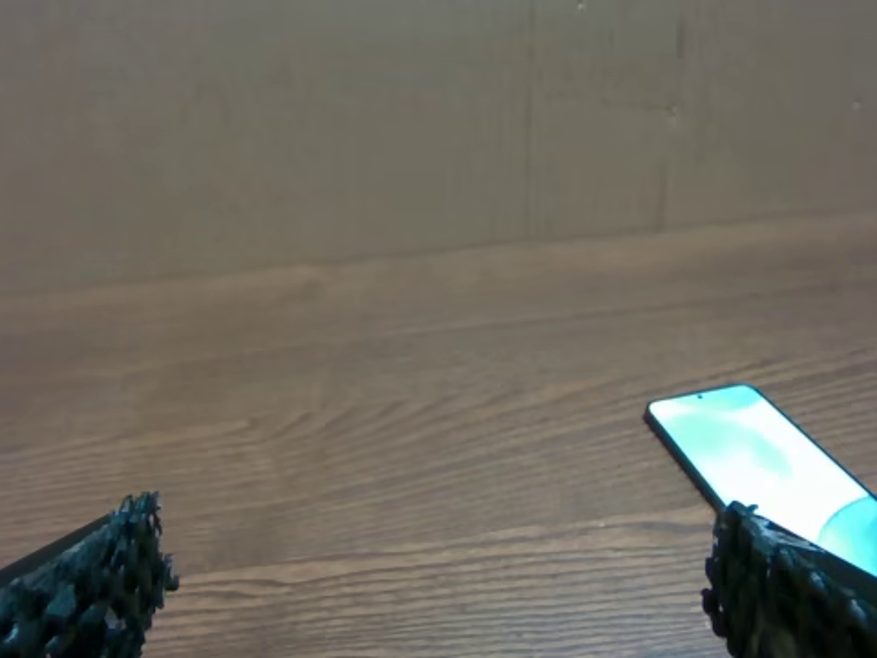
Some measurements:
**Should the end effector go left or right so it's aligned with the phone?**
right

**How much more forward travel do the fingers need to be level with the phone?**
~19.6 centimeters

